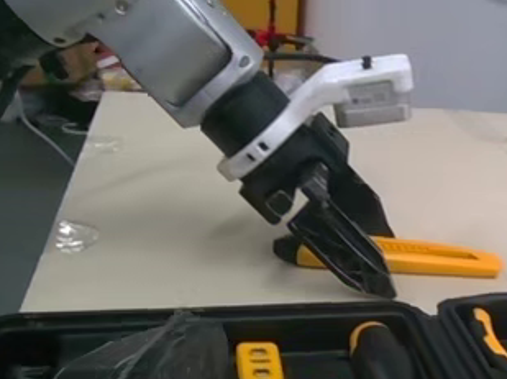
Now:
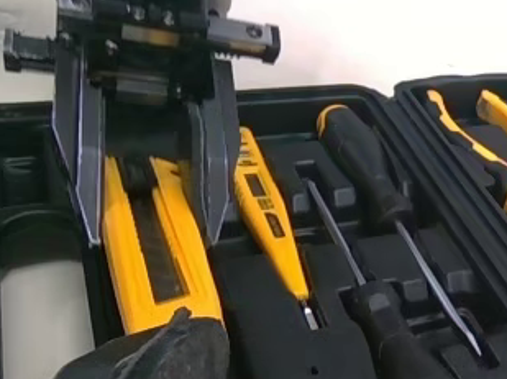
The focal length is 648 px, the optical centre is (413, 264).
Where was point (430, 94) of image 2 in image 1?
[476, 312]
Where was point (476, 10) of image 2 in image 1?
out of view
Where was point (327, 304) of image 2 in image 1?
out of view
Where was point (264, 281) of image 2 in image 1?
out of view
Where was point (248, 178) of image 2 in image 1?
out of view
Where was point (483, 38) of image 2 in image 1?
out of view
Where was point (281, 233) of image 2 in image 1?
out of view
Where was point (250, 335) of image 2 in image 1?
out of view
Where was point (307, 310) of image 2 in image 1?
out of view
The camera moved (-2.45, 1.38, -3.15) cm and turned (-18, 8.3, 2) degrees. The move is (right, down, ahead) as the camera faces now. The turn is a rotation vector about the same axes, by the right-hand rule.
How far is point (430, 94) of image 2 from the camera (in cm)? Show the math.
In image 1: (476, 312)
Lens distortion: small
Without the rotation = (476, 312) rotated by (18, -8.3, -2) degrees = (380, 105)
Parallax in x = 380 - 430 = -50 px
Pixels from centre = 380 - 413 = -33 px
Depth = (focal length * move right - pixels from centre * move ahead) / parallax = (648 * (-2.45) - (-33) * (-3.15)) / (-50) = (-1587.6 - 103.95) / (-50) = -1691.55 / (-50) = 33.8 cm
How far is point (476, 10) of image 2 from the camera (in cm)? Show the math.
In image 1: out of view, so can't triangulate
Depth by eye ~ 50.4 cm
